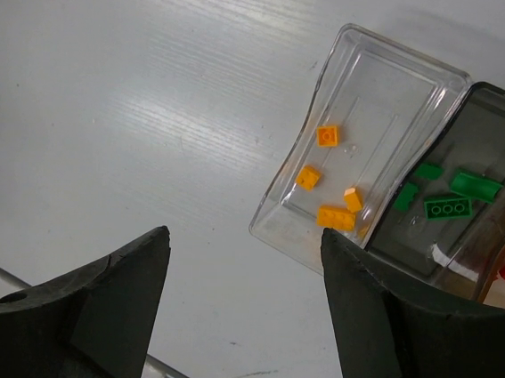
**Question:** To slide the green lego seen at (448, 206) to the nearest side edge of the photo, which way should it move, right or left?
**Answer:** Right

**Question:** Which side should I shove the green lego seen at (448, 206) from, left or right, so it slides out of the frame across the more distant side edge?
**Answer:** Right

